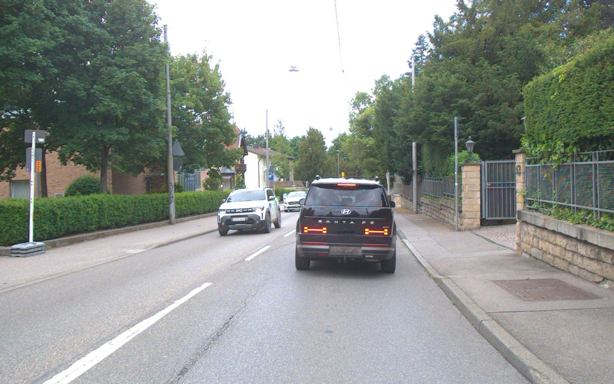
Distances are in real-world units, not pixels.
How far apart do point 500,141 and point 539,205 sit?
10.1 meters

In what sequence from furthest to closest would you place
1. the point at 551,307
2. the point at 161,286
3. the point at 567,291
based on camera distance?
the point at 161,286
the point at 567,291
the point at 551,307

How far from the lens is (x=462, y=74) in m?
21.5

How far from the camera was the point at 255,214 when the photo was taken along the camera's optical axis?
64.2ft

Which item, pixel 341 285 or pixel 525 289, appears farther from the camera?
pixel 341 285

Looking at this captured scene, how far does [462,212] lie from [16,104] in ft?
72.8

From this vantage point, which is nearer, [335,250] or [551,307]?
[551,307]

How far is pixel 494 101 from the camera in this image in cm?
2036

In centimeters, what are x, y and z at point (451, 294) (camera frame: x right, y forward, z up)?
(216, 827, -146)

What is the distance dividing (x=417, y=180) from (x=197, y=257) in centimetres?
2012

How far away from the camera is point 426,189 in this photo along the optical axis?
2891 cm

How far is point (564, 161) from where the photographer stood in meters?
9.26

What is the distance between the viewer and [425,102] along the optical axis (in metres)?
20.8

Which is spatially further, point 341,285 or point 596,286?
point 341,285

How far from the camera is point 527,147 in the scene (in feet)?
37.1

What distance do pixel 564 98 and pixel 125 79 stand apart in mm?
17362

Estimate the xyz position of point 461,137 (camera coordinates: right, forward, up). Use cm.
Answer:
(577, 2065, 194)

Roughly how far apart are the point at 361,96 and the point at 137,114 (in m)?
58.8

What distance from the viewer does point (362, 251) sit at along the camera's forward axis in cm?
951

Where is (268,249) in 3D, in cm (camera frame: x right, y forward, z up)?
(-99, 1412, -139)

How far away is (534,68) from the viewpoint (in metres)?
20.1

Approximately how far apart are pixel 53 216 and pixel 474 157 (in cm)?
1332

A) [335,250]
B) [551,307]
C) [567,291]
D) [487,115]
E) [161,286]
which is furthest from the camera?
[487,115]
